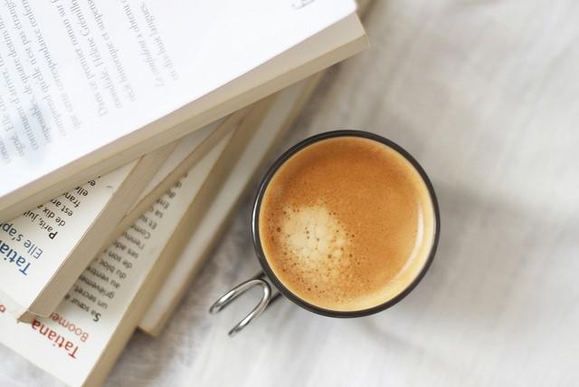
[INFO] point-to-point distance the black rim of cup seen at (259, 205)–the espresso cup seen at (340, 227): 3.1 cm
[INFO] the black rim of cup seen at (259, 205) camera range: 32.6 cm
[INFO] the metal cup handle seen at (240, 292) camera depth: 33.6 cm
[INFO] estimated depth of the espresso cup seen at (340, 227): 33.5 cm
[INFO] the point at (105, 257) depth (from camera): 33.9 cm
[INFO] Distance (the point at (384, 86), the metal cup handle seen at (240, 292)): 9.6 cm
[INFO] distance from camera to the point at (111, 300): 33.7 cm
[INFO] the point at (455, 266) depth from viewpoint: 35.6 cm
